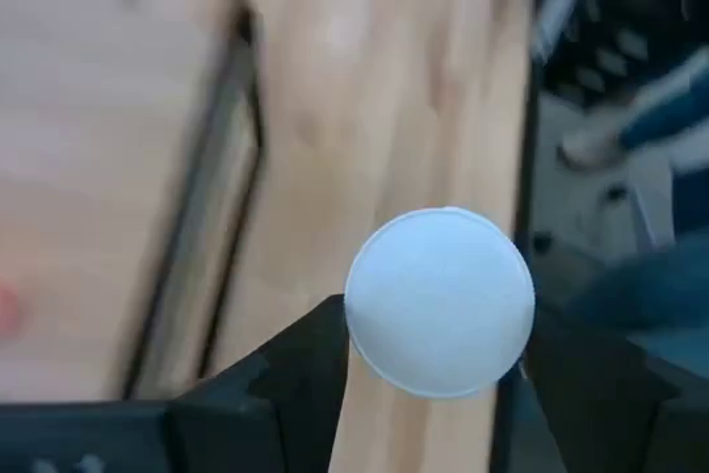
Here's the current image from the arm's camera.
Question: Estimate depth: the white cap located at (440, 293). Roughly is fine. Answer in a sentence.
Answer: The distance between the lens and the white cap located at (440, 293) is 10 centimeters.

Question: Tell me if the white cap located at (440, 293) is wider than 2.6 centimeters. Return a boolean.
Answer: True

